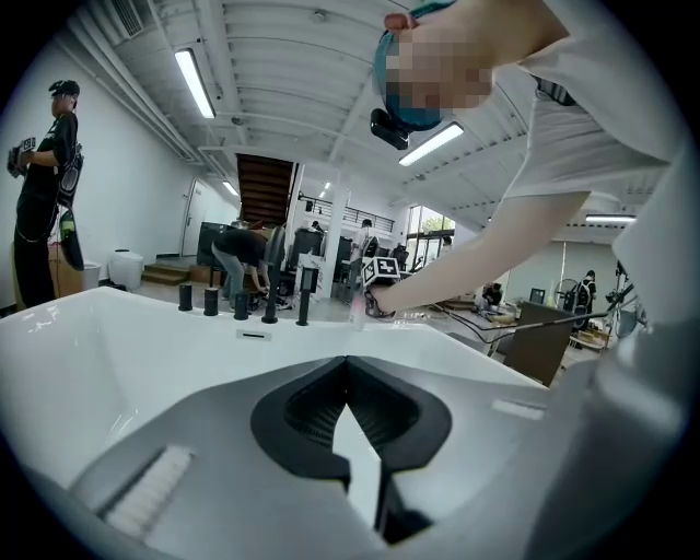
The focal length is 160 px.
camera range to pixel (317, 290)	9ft.
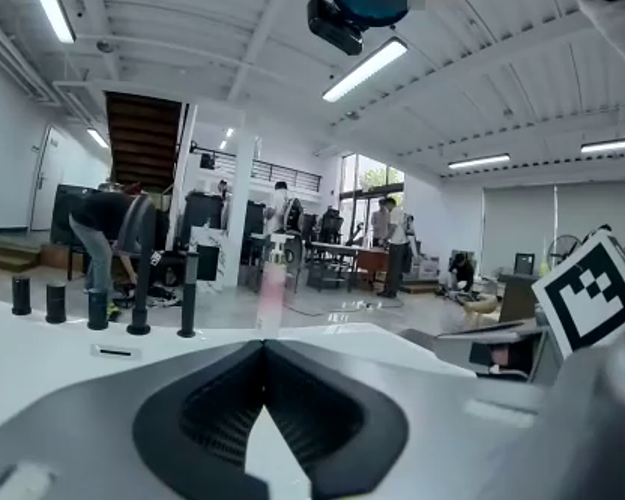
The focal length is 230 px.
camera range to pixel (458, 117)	10ft.
